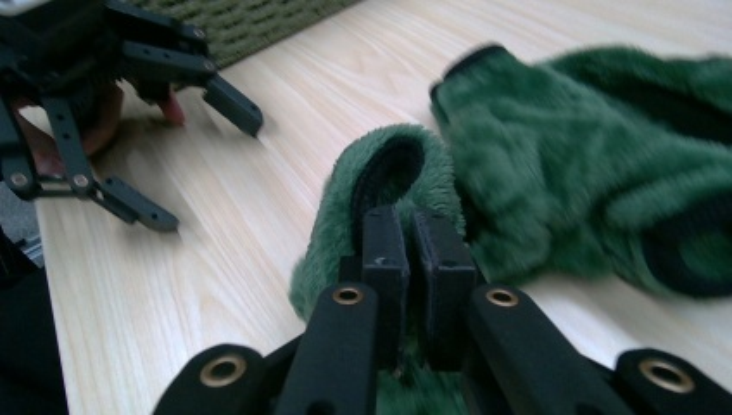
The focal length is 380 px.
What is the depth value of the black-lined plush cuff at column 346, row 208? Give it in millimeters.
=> That's 109 millimeters.
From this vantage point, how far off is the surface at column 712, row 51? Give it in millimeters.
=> I'd say 241 millimeters.
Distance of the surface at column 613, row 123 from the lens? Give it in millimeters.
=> Around 146 millimeters.
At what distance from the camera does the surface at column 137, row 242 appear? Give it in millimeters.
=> About 217 millimeters.
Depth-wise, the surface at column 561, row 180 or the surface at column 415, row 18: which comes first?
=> The surface at column 561, row 180.
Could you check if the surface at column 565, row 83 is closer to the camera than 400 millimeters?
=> Yes.
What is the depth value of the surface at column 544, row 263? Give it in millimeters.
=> Somewhere near 161 millimeters.
